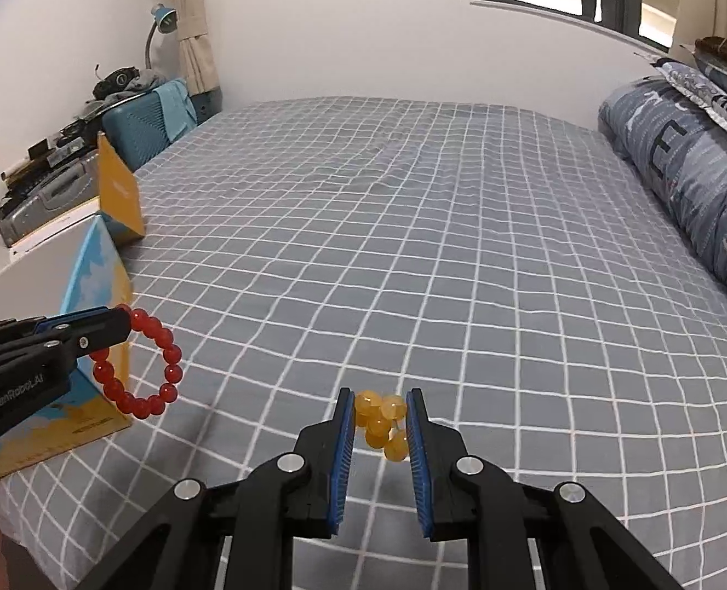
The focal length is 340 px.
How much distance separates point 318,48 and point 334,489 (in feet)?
4.134

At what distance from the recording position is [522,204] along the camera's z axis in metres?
0.545

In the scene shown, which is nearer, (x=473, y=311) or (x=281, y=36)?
(x=473, y=311)

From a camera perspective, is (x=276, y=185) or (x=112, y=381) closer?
(x=112, y=381)

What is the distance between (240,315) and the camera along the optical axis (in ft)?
1.125

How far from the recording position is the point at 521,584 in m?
0.034

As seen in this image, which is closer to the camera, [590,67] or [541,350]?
[541,350]

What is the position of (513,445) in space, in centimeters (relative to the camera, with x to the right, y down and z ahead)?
(11.2, 11.2, 21.7)

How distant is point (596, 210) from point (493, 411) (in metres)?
0.525

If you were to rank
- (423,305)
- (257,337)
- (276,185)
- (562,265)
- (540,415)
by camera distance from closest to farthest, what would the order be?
(540,415), (257,337), (423,305), (562,265), (276,185)

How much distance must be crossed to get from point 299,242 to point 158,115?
96.6 cm

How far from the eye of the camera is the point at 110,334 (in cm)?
13.4

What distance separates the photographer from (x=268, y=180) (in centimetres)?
65.6

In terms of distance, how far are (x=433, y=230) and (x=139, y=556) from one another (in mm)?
475

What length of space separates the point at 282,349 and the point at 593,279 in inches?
15.37

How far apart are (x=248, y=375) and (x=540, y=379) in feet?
0.848

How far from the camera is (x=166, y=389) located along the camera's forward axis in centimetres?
18.6

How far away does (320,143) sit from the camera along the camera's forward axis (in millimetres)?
809

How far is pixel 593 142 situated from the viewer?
0.759 meters

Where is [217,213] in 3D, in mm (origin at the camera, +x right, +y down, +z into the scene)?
(-264, -150, 556)

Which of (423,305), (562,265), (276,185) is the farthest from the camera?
(276,185)

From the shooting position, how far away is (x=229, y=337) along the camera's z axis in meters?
0.318

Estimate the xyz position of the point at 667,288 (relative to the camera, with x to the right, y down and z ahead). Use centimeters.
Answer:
(44.9, -2.0, 34.9)
